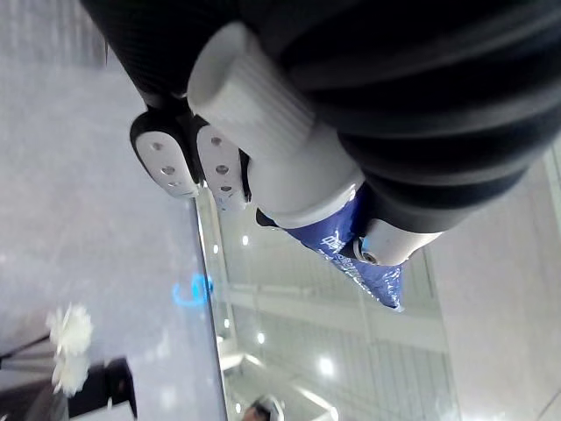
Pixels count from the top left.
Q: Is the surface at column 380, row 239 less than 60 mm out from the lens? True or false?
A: False.
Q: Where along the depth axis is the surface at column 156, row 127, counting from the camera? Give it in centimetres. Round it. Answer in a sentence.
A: From the viewpoint of this photo, the surface at column 156, row 127 is 8 cm away.
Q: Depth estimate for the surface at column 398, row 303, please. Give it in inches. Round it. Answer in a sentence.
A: The estimated depth of the surface at column 398, row 303 from the camera is 6 in.
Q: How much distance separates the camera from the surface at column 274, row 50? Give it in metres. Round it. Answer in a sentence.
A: From where the picture was taken, the surface at column 274, row 50 is about 0.05 m away.
